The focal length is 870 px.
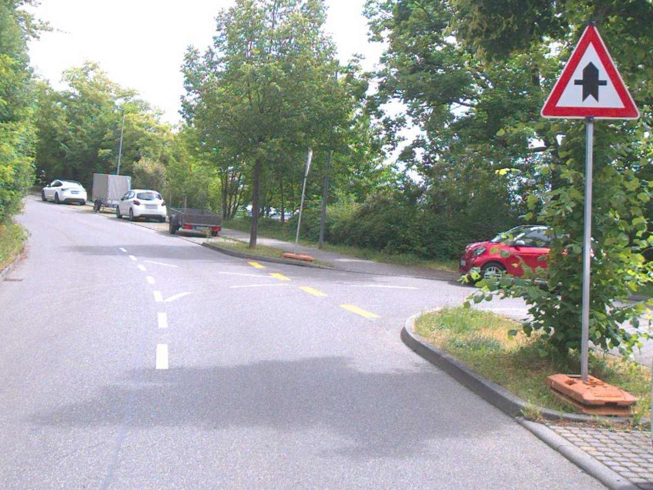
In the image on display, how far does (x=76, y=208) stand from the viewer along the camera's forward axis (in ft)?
168

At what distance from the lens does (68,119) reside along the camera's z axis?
6547 centimetres

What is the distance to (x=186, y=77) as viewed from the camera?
27507 mm

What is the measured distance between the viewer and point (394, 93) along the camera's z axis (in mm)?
27931

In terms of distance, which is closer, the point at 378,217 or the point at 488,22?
the point at 488,22

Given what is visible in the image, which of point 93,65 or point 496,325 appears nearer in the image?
point 496,325

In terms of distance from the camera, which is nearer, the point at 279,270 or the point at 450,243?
the point at 279,270

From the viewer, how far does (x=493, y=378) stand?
7765 millimetres

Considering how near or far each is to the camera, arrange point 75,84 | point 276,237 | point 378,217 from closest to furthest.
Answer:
point 378,217
point 276,237
point 75,84

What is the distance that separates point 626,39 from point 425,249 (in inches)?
692

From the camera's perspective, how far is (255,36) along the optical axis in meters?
25.6

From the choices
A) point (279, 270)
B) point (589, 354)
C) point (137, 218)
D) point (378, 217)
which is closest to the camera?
point (589, 354)

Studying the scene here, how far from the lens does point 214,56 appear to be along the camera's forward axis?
26.7 m

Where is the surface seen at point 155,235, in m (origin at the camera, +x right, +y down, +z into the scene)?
(-6.56, -0.34, 33.20)

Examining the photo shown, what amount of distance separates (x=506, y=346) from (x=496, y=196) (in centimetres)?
1802

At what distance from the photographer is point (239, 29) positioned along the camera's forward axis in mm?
25632

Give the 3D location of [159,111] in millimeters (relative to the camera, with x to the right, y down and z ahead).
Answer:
(-11902, -9045, 61372)

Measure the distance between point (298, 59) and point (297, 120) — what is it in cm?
170

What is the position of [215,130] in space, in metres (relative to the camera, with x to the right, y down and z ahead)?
(-3.40, -3.35, 26.51)

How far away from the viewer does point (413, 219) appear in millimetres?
26177

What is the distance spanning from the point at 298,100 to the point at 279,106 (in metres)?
0.93

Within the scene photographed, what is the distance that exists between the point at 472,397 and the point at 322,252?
66.1ft

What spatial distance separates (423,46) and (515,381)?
70.6ft
